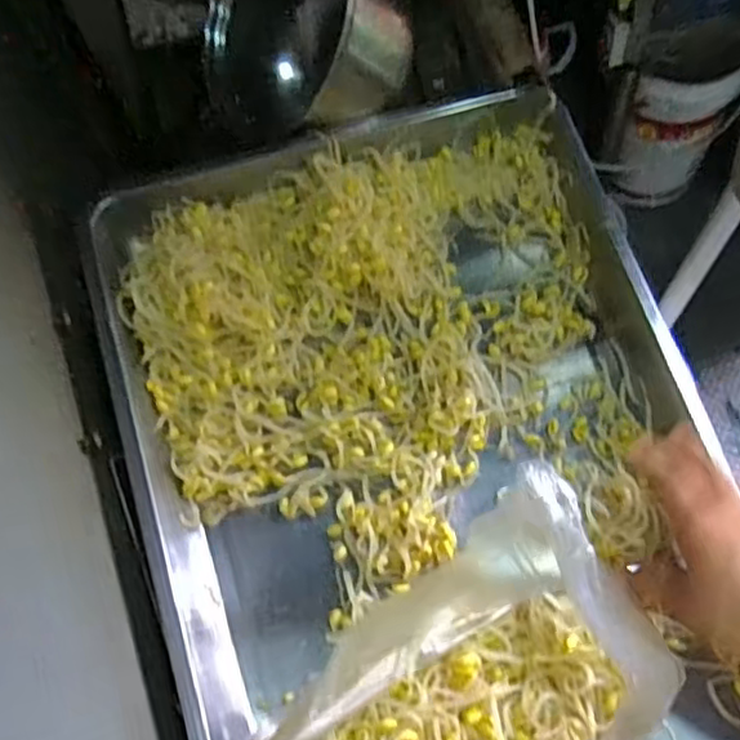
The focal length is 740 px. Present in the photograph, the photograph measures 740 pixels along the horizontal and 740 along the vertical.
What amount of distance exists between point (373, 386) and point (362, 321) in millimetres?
59

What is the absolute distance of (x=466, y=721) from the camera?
0.376 meters

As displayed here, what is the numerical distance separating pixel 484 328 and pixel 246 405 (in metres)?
0.195

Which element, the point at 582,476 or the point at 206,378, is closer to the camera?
the point at 582,476

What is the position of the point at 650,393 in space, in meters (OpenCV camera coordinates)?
(0.212, 0.017, 0.540)

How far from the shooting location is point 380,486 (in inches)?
21.99

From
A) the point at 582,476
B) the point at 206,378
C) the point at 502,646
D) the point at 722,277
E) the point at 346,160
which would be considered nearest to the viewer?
the point at 502,646

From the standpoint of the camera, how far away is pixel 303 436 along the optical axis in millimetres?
569

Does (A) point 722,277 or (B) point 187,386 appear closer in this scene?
(B) point 187,386

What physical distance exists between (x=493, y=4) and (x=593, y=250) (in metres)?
0.470

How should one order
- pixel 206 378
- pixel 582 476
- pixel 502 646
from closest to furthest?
pixel 502 646 → pixel 582 476 → pixel 206 378

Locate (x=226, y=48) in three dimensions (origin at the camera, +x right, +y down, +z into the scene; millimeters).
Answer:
(-115, -267, 717)

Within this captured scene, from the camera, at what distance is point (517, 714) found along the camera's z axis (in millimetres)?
378

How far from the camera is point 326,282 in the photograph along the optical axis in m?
0.607

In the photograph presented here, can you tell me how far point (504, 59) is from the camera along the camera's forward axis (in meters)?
0.939

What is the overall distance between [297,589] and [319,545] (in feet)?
0.116

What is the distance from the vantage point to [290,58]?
0.730 metres

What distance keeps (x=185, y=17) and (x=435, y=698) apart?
25.15 inches

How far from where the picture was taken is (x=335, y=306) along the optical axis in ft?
1.998

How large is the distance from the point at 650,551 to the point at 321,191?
38.0 centimetres

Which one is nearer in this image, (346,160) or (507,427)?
(507,427)

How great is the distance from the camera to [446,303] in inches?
23.93

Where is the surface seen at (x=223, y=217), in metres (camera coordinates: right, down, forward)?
(-0.109, -0.114, 0.632)
